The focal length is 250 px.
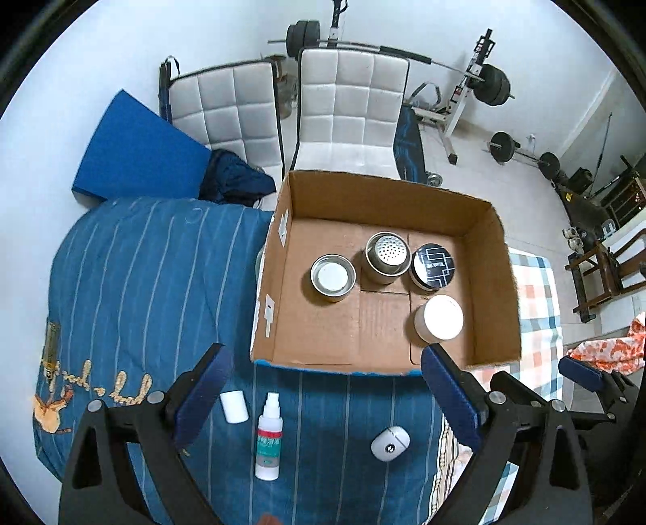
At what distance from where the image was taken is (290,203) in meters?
0.364

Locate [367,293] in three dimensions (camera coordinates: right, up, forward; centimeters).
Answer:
(6.4, -3.0, 36.7)

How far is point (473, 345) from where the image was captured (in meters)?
0.340

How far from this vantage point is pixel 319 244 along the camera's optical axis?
1.280 ft

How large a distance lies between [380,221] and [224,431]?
407mm

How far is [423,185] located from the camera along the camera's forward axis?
0.316 metres

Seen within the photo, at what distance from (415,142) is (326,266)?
1366 mm

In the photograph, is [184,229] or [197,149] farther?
[197,149]

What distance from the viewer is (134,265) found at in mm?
343

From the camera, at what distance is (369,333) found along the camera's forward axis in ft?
1.129

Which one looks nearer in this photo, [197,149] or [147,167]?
[147,167]

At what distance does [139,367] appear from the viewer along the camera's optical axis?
0.295 meters

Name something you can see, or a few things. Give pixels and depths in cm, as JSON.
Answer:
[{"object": "small white cylinder", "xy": [234, 406], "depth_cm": 28.0}, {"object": "white earbud-style case", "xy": [390, 442], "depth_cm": 27.3}, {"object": "spray bottle", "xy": [269, 440], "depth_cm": 26.1}, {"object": "blue striped blanket", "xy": [141, 283], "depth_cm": 33.7}]

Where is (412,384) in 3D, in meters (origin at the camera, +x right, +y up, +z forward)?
(0.128, -0.161, 0.320)

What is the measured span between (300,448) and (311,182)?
37.1cm

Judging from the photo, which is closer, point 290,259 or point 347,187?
point 347,187

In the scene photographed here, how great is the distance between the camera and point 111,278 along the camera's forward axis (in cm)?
32.5

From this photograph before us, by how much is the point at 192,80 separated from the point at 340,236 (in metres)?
0.708
